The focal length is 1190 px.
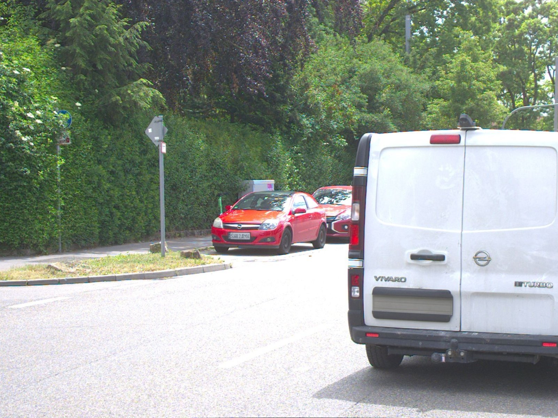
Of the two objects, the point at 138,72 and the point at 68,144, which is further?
the point at 138,72

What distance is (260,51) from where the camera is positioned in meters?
32.7

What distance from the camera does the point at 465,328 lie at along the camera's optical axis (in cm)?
868

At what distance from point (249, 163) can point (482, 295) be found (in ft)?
88.6

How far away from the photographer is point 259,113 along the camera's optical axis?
39.9 metres

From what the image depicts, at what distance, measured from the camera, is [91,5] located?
1098 inches

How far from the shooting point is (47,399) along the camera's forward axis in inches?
337

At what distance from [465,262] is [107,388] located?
282 cm

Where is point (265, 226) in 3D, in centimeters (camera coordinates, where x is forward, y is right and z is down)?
(2616, -30, 39)

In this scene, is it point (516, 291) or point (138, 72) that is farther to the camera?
point (138, 72)

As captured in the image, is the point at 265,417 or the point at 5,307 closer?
the point at 265,417

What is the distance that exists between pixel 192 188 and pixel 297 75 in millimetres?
10051

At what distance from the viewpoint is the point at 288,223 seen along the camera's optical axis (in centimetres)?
2663

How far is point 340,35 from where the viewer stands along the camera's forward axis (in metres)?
48.2

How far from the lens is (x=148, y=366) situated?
995 centimetres

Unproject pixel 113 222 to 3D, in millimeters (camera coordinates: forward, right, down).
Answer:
(27659, -3833, 304)

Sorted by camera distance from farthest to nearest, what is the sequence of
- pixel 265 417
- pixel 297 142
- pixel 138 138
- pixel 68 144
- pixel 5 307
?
pixel 297 142
pixel 138 138
pixel 68 144
pixel 5 307
pixel 265 417

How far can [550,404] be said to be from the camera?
27.8ft

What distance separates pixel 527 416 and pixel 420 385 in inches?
50.8

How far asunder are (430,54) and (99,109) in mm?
30839

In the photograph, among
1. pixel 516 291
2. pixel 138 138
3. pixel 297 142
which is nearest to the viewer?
pixel 516 291

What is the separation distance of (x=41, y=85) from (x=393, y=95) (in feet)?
73.3

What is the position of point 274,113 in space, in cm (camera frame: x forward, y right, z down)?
(4016, -16, -319)
